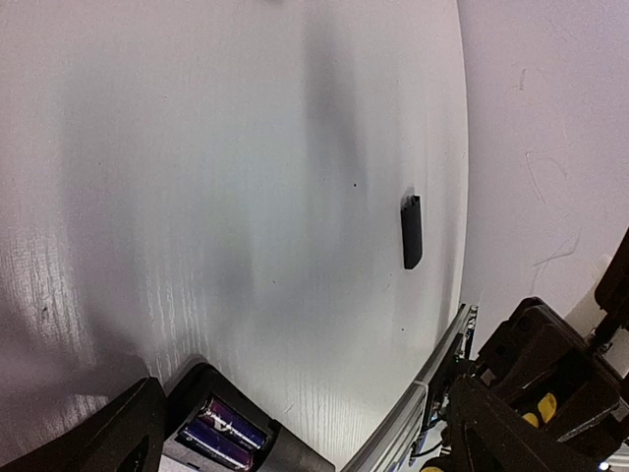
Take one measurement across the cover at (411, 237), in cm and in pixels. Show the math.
Actual size: about 6.9 cm
Endpoints: (409, 189), (413, 267)
Size in the image = sqrt((413 - 409)^2 + (267 - 189)^2) = 78 px
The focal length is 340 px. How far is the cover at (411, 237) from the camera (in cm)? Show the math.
Distance from the camera = focal length * actual size / size in the image = 340 * 6.9 / 78 = 30.1 cm
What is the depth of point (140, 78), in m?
0.08
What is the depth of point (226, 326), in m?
0.12
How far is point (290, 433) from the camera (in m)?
0.14
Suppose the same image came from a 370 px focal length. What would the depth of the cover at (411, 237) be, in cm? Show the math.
Distance from the camera = focal length * actual size / size in the image = 370 * 6.9 / 78 = 32.7 cm
